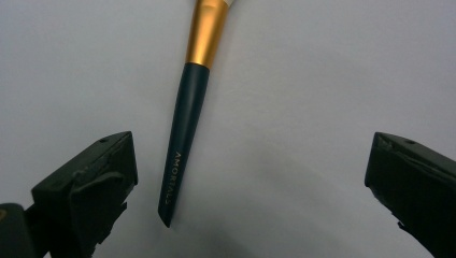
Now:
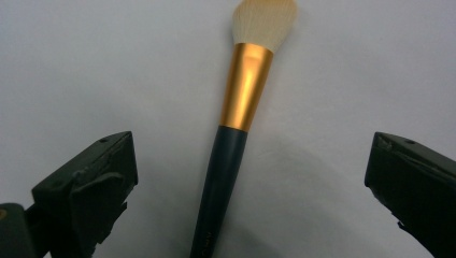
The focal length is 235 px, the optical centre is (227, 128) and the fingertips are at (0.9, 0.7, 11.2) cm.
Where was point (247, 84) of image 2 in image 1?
[206, 28]
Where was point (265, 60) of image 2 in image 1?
[221, 11]
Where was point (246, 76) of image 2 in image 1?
[205, 22]
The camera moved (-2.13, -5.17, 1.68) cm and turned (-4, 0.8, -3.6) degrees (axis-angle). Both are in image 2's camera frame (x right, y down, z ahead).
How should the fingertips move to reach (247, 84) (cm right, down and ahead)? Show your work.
Match in image 1: (206, 28)
Lens distortion: small
Without the rotation = (206, 28) rotated by (4, -0.8, 3.6) degrees = (209, 7)
Shift in y = 7 − 84 = -77 px
Pixels from centre = 7 − 128 = -121 px
Depth = (focal length × move down − pixels from centre × move ahead) ÷ shift = (235 × (-5.17) − (-121) × 1.68) ÷ (-77) = (-1214.95 − (-203.28)) ÷ (-77) = -1011.67 ÷ (-77) = 13.1 cm
Right of the camera = (x − centre x) × depth ÷ focal length = (247 − 227) × 13.1 ÷ 235 = 1.1 cm
Down from the camera = (y − centre y) × depth ÷ focal length = (84 − 128) × 13.1 ÷ 235 = -2.5 cm
Offset = (right, down, depth) − fingertips = (1.1, -2.5, 13.1) − (0.9, 0.7, 11.2) = (0.2, -3.2, 1.9) cm
Would closing now pinch that exact spot? no
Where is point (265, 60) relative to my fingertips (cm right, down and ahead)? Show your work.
Match in image 1: (221, 11)
Lens distortion: small
Without the rotation = (221, 11) rotated by (4, -0.8, 3.6) degrees = (226, -11)
Shift in y = -11 − 60 = -71 px
Pixels from centre = -11 − 128 = -139 px
Depth = (focal length × move down − pixels from centre × move ahead) ÷ shift = (235 × (-5.17) − (-139) × 1.68) ÷ (-71) = (-1214.95 − (-233.52)) ÷ (-71) = -981.43 ÷ (-71) = 13.8 cm
Right of the camera = (x − centre x) × depth ÷ focal length = (265 − 227) × 13.8 ÷ 235 = 2.2 cm
Down from the camera = (y − centre y) × depth ÷ focal length = (60 − 128) × 13.8 ÷ 235 = -4.0 cm
Offset = (right, down, depth) − fingertips = (2.2, -4.0, 13.8) − (0.9, 0.7, 11.2) = (1.3, -4.7, 2.6) cm
Would closing now pinch that exact spot? no
